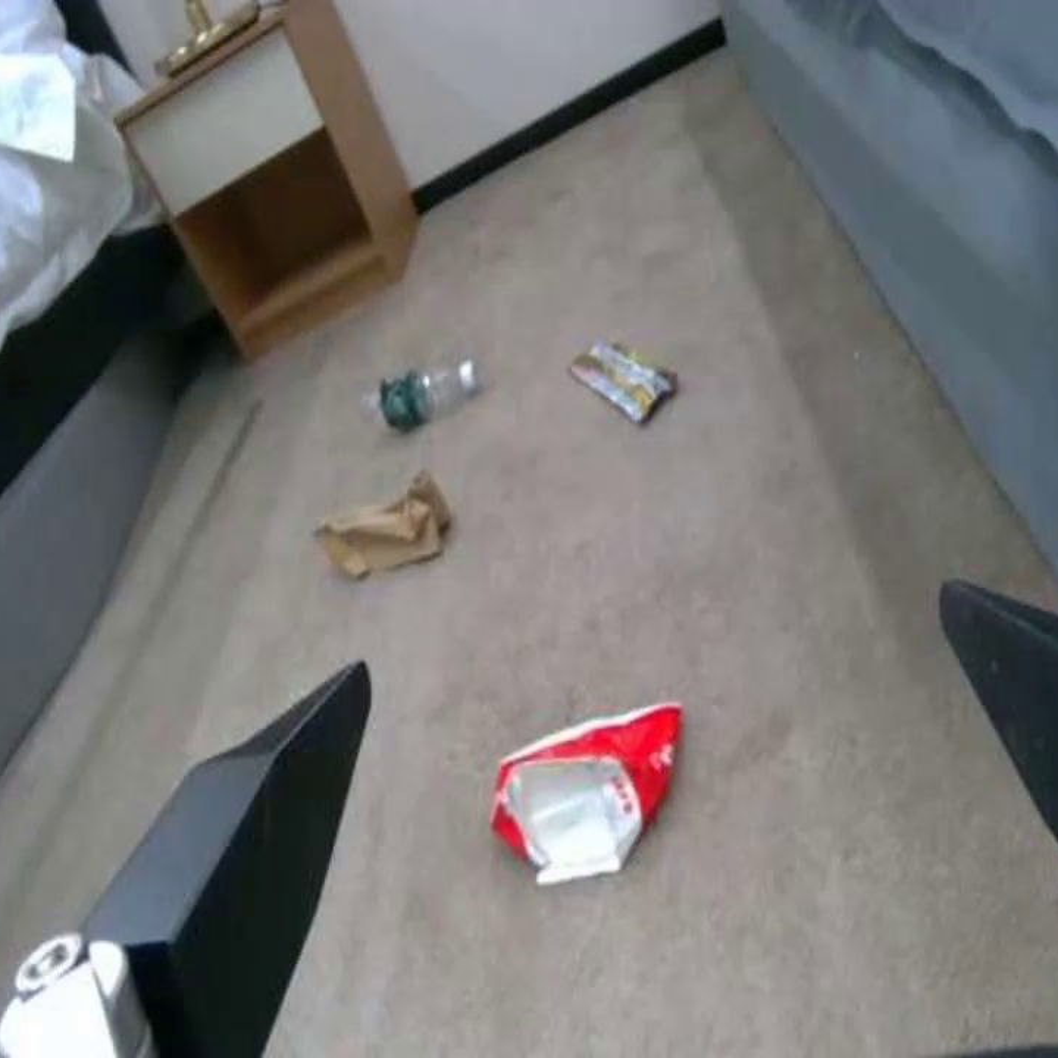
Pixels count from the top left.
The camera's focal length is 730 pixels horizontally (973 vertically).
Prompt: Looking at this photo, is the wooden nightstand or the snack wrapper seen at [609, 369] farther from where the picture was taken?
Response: The wooden nightstand

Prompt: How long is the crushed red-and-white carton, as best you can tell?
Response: Around 142 mm

